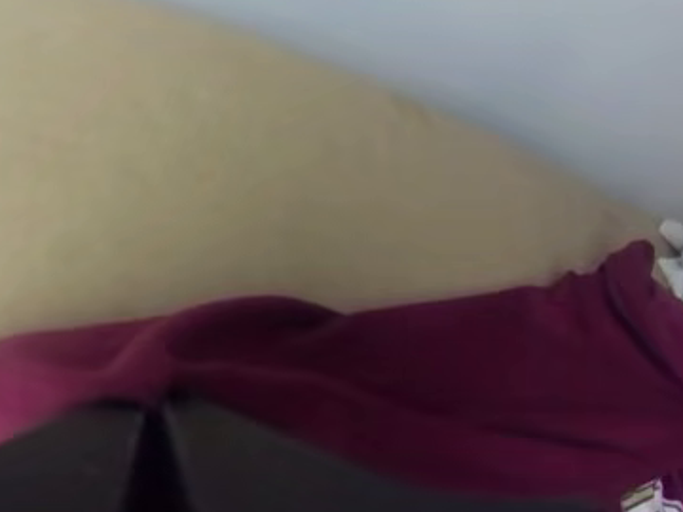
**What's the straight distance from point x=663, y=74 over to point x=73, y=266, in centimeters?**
Approx. 76.9 cm.

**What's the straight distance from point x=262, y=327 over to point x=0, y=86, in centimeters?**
Approx. 16.7 cm.

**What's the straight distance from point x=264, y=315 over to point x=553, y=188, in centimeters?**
Approx. 41.7 cm.

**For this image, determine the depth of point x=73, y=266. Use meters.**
Approx. 0.244 m.

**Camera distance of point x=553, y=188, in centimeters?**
Approx. 60.9 cm.

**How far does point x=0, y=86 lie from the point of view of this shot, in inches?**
Approx. 10.6 in.

